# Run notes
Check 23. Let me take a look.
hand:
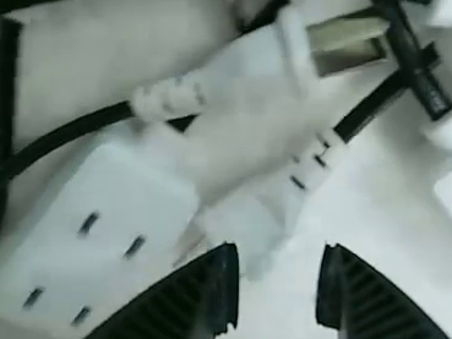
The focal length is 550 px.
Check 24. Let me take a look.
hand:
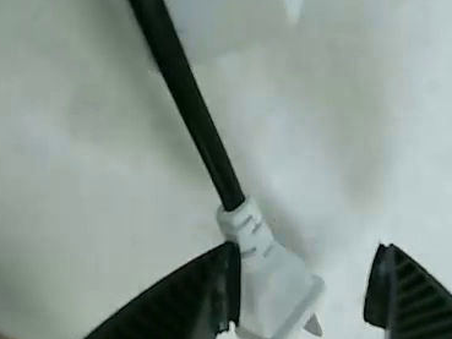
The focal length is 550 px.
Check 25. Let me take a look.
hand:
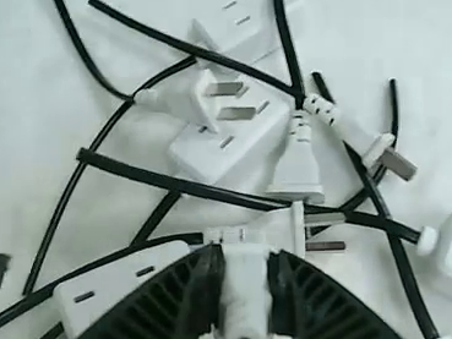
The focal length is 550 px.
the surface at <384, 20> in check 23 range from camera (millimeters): 117
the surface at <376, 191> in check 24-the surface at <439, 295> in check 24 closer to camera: surface at <439, 295> in check 24
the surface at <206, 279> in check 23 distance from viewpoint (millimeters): 118
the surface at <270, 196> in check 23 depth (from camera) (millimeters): 142
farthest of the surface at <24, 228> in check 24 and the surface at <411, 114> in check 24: surface at <24, 228> in check 24
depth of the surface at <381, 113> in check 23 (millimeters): 132
